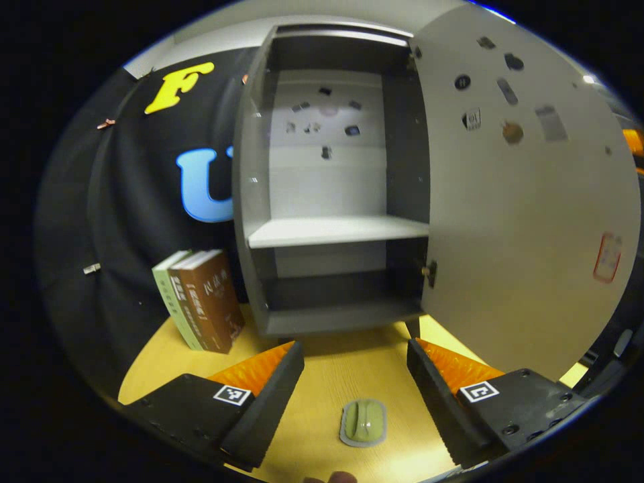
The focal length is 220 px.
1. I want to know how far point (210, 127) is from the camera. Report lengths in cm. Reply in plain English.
The camera is separated from point (210, 127) by 62.9 cm.
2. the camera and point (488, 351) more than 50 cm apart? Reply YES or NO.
NO
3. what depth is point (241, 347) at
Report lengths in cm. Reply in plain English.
The camera sees point (241, 347) at a depth of 49.2 cm.
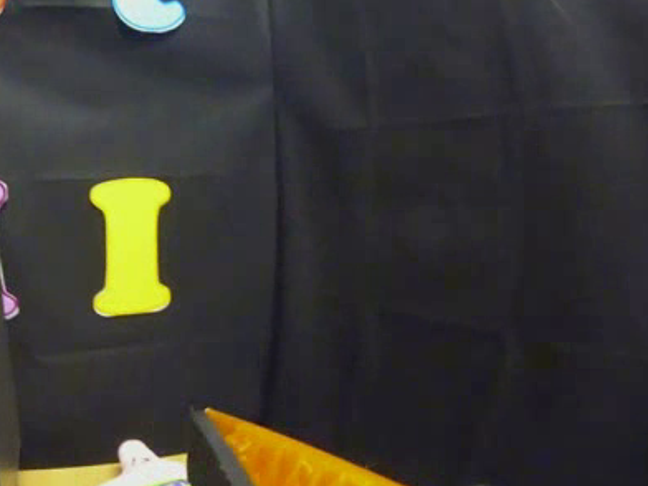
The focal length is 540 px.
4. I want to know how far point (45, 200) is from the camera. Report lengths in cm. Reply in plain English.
The camera is separated from point (45, 200) by 38.9 cm.
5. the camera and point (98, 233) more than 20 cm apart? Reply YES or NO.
YES
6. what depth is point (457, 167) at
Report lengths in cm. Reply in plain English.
The camera sees point (457, 167) at a depth of 37.8 cm.
